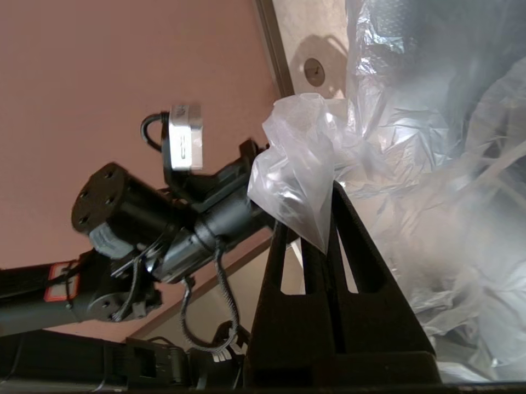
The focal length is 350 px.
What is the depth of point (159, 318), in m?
0.764
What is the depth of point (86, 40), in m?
0.554
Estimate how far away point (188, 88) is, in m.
0.673
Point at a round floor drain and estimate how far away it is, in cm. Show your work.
Position in the image: (314, 70)
Edge pixels: (310, 58), (317, 86)
Size in pixels = sqrt((317 - 310)^2 + (86 - 58)^2) = 29 px
Real size ≈ 5.6 cm
Depth = focal length * real size / size in pixels = 350 * 5.6 / 29 = 67.6 cm
